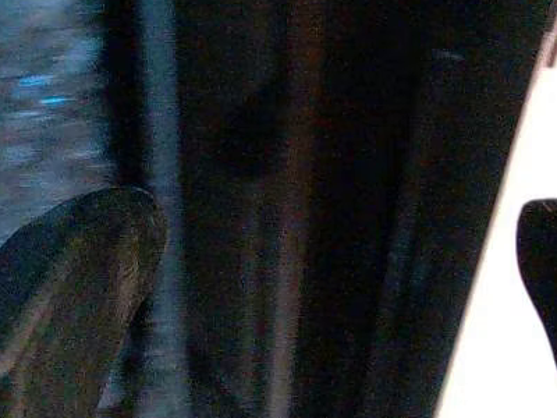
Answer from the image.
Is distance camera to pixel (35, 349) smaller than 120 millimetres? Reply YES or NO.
YES.
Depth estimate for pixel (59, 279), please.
69 millimetres.
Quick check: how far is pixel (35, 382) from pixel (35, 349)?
3 millimetres.
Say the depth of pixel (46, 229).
76 millimetres.
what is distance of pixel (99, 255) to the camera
76 millimetres.
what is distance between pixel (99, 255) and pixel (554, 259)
68 millimetres.
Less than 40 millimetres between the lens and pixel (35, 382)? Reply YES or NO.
NO.
